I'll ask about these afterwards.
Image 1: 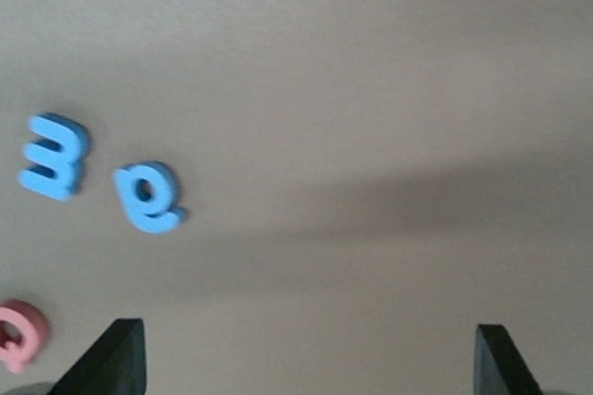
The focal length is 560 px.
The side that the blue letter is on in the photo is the left.
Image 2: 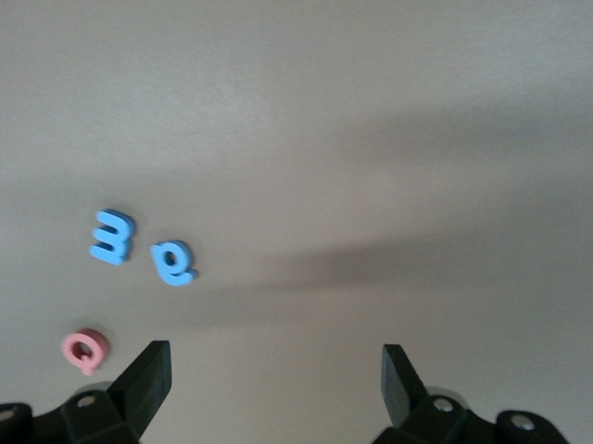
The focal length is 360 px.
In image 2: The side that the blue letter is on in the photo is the left.
